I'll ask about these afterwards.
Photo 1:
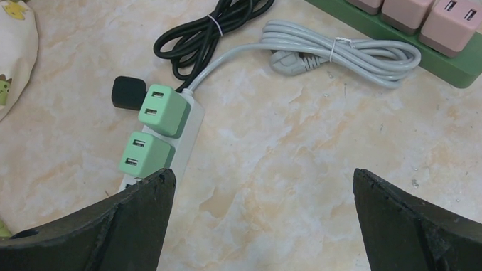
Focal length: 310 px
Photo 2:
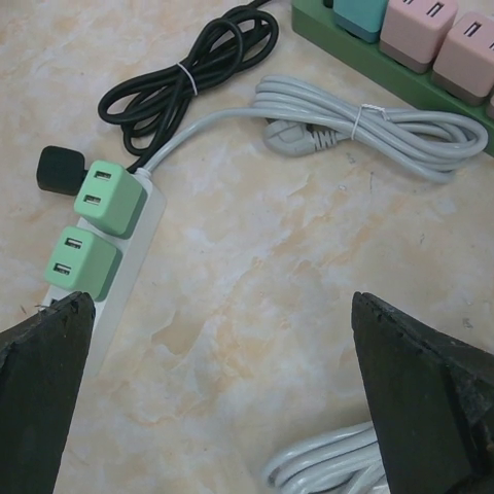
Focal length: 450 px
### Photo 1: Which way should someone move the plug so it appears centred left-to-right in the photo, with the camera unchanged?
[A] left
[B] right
A

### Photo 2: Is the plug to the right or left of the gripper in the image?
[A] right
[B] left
A

